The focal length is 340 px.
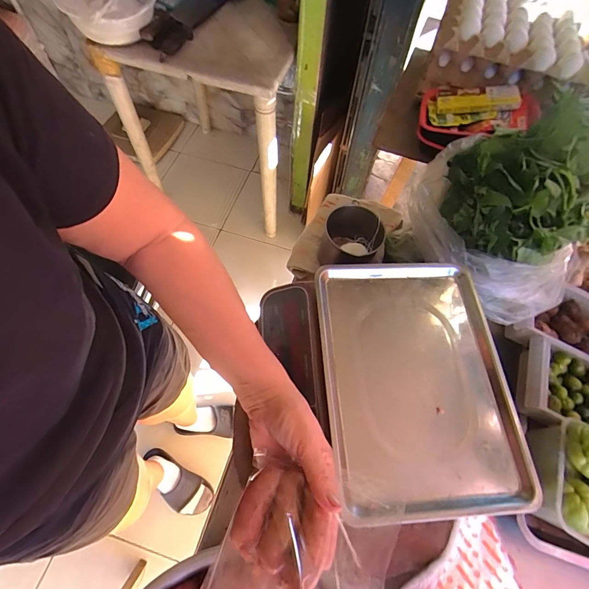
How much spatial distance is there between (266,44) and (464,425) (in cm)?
116.0

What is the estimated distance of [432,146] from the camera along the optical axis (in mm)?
680

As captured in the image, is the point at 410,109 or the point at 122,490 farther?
the point at 410,109

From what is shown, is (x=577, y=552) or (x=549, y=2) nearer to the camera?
(x=577, y=552)

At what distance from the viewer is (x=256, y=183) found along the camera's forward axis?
167.0cm

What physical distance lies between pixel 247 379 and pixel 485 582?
0.505 m

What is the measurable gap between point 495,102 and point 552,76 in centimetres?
10.8

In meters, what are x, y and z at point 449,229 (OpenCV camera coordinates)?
(0.251, -0.106, 0.558)

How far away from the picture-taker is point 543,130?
0.515 meters

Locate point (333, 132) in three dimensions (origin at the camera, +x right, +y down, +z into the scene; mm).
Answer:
(132, -547, 1159)

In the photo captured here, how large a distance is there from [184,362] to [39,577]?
33.83 inches

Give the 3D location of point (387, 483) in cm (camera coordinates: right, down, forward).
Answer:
(10.9, 22.1, 40.2)

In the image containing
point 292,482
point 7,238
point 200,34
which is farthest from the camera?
point 200,34

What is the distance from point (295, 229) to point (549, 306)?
108.9cm

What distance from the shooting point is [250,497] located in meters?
0.311

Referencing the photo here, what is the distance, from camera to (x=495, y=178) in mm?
499

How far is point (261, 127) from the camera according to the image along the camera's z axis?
3.526ft

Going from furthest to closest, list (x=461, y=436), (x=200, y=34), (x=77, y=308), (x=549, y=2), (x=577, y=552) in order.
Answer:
(x=200, y=34) → (x=549, y=2) → (x=577, y=552) → (x=461, y=436) → (x=77, y=308)

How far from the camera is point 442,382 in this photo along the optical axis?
456 millimetres

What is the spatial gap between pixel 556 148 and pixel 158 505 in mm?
1296

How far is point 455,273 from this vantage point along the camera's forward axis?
516 mm

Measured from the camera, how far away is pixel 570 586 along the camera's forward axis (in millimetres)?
517

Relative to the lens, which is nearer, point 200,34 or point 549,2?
point 549,2
